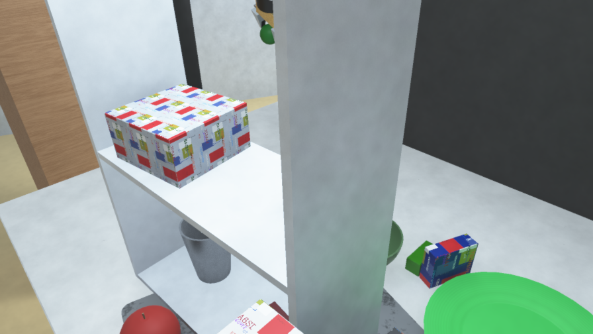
The distance between the lens and the ball at pixel (267, 34) is 1115 mm.
The distance between the lens and the box at pixel (447, 260) is 649 mm.
The distance between the lens and the spot at pixel (453, 322) is 606 mm.
The distance between the lens and the spot at pixel (82, 287) is 692 mm.
The distance between the lens and the spot at pixel (224, 273) is 677 mm.
